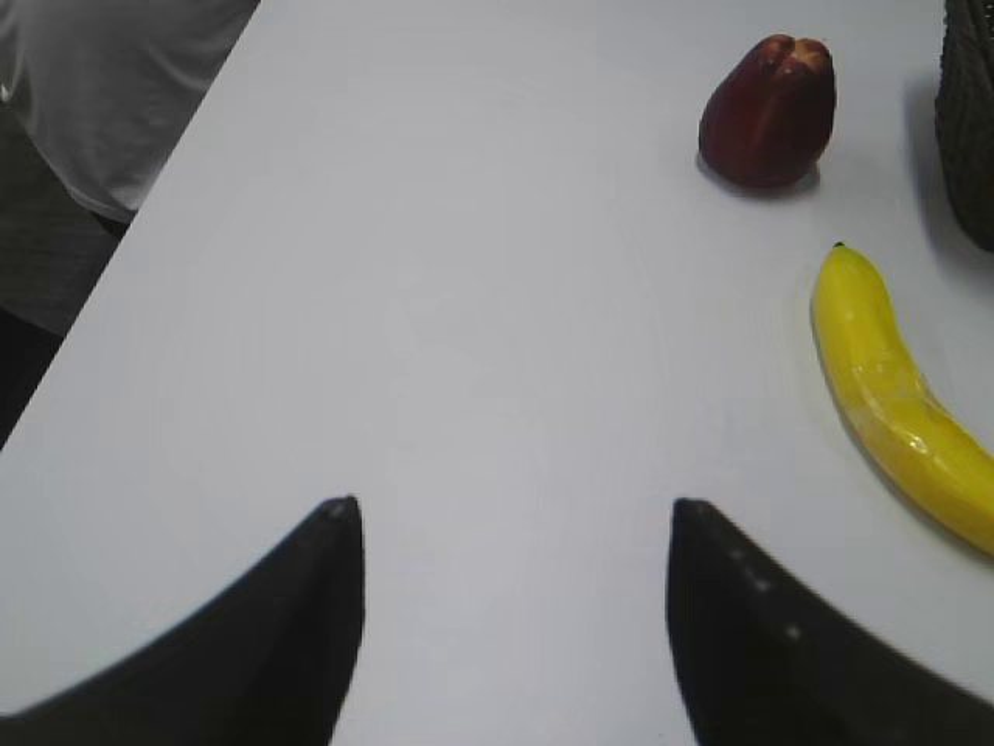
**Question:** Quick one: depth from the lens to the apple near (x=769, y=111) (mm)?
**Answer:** About 387 millimeters.

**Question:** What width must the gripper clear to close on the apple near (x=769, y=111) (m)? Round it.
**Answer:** About 0.06 meters.

